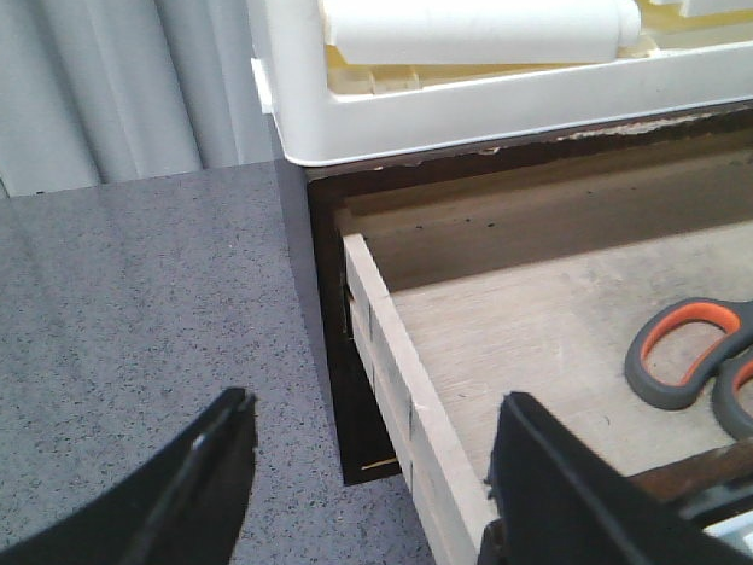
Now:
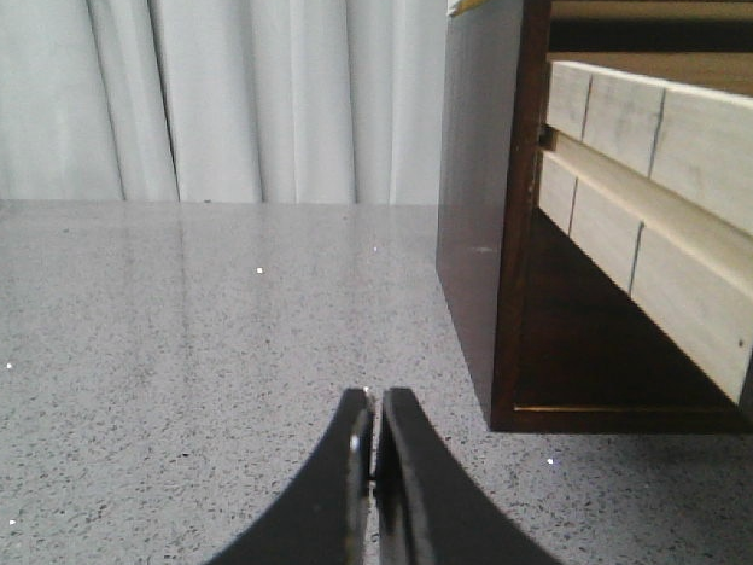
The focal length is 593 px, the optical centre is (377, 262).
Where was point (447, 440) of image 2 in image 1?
[311, 506]
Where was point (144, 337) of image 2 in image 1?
[18, 432]
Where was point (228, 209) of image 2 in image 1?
[66, 202]
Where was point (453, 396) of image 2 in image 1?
[314, 449]
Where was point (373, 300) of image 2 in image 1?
[235, 328]
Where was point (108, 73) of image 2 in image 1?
out of view
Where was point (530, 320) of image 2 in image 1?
[362, 413]
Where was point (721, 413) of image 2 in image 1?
hidden
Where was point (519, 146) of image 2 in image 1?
[328, 305]
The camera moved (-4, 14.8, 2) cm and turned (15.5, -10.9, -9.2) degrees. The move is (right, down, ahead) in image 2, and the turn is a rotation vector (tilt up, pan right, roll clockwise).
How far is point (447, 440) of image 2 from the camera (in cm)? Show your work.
Match in image 1: (311, 506)
Lens distortion: small
Without the rotation = (311, 506) rotated by (-15.5, 10.9, 9.2) degrees = (364, 711)
Shift in y = 711 − 440 = 271 px
Pixels from centre = 711 − 262 = 449 px
Depth = (focal length × move down − pixels from centre × move ahead) / shift = (593 × 14.8 − 449 × 2) / 271 = (8776.4 − 898) / 271 = 7878.4 / 271 = 29.1 cm
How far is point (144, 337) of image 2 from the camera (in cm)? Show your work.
Match in image 1: (18, 432)
Lens distortion: small
Without the rotation = (18, 432) rotated by (-15.5, 10.9, 9.2) degrees = (96, 542)
Shift in y = 542 − 337 = 205 px
Pixels from centre = 542 − 262 = 280 px
Depth = (focal length × move down − pixels from centre × move ahead) / shift = (593 × 14.8 − 280 × 2) / 205 = (8776.4 − 560) / 205 = 8216.4 / 205 = 40.1 cm
